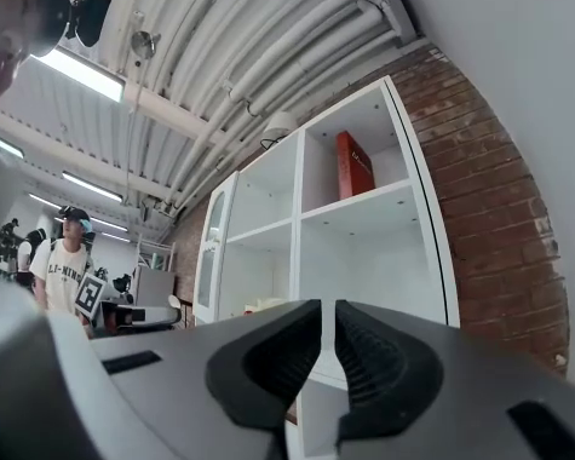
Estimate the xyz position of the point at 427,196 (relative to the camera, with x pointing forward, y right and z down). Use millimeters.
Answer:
(218, 206, -47)

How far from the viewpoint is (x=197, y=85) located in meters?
1.307

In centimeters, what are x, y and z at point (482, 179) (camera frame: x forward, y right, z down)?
(32.9, 54.8, -13.6)

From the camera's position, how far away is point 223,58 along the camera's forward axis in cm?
106.8

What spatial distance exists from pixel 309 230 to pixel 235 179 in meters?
0.523

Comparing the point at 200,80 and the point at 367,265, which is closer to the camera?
the point at 367,265

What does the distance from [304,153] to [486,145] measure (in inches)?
22.68

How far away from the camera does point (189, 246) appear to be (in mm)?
2515

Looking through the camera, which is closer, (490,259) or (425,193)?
(425,193)

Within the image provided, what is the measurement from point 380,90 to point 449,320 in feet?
1.656

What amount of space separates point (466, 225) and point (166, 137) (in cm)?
281.4

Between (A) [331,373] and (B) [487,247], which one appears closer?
(A) [331,373]

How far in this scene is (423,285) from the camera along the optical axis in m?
0.374

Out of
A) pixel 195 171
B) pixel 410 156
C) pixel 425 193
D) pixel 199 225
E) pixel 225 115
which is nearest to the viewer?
pixel 425 193

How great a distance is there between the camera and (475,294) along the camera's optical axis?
1.013 ft

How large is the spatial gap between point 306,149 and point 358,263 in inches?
14.77

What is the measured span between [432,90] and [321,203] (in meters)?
0.699

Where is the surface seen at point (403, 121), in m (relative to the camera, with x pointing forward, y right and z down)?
(0.273, 0.220, -0.212)

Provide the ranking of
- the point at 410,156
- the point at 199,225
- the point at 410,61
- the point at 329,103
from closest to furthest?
the point at 410,156
the point at 410,61
the point at 329,103
the point at 199,225

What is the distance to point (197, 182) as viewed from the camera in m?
2.142

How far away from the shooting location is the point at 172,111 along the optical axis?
1.425m

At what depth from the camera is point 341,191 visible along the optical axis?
16.46 inches

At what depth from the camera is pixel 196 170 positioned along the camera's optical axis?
6.533 feet
